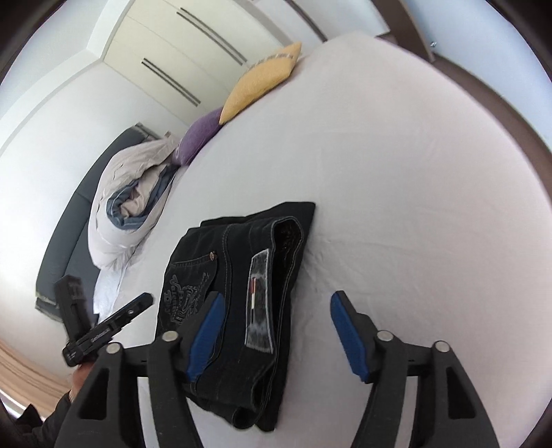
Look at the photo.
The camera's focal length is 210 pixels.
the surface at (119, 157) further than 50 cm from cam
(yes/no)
Yes.

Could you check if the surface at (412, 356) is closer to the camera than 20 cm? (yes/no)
Yes.

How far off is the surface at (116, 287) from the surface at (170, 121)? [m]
Roughly 2.180 m.

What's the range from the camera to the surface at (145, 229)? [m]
Roughly 0.830 m.

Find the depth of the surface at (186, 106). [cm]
Roughly 203.7 cm.

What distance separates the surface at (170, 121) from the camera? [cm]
Roughly 214.8 cm.

